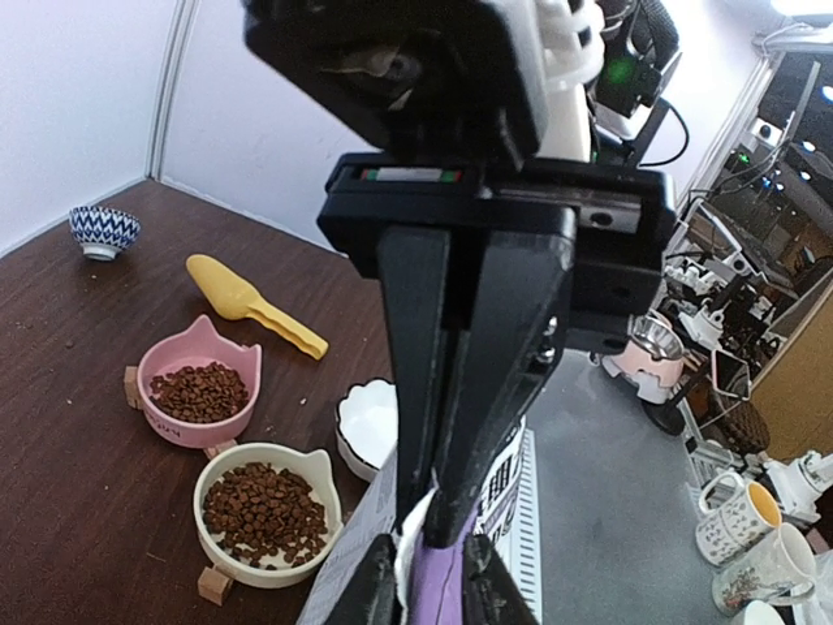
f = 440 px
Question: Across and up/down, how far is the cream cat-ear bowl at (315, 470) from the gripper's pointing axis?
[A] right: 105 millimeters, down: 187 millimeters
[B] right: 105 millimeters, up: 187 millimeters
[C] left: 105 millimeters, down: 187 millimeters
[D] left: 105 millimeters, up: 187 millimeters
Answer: C

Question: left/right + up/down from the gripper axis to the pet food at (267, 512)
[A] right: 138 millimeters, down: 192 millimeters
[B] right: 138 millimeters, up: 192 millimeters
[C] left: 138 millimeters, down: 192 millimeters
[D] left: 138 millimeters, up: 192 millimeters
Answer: C

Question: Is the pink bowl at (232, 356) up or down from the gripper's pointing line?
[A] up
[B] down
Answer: B

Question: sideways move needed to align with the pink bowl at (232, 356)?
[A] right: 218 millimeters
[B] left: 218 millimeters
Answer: B

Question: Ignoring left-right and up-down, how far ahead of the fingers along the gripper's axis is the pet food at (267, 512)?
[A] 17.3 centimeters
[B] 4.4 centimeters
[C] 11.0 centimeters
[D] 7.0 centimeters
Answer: A

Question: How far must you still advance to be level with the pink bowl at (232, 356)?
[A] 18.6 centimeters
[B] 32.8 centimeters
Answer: B

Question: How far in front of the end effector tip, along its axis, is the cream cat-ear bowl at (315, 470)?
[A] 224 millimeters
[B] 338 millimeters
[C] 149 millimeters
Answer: A

